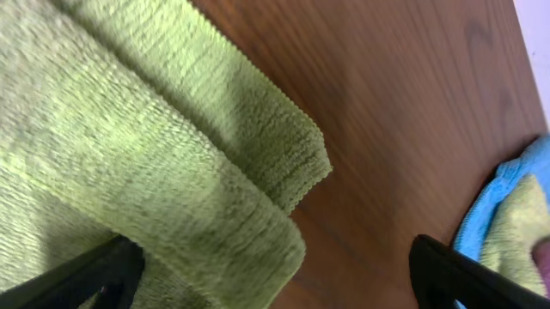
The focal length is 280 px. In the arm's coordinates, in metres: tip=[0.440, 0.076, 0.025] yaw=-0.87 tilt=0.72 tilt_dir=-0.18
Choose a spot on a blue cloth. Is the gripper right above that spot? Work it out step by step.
Blue cloth: at (531, 163)
Where the gripper would land: (230, 232)
Error right in the picture ≈ 0.319 m
Error up in the picture ≈ 0.026 m
Picture right, in the arm's axes = (cos(yaw), sin(yaw)) = (cos(-0.87), sin(-0.87)) = (0.645, -0.764)
Picture up, in the arm's axes = (-sin(yaw), cos(yaw)) = (0.764, 0.645)
Move = error right * picture right + error up * picture up = 0.319 * (0.645, -0.764) + 0.026 * (0.764, 0.645) = (0.226, -0.227) m
New position = tip + move = (0.440, 0.076) + (0.226, -0.227) = (0.666, -0.151) m
Length of the move = sqrt(0.226^2 + (-0.227)^2) = 0.320 m
Lined up (within 0.02 m)? 0.320 >= 0.02, so no
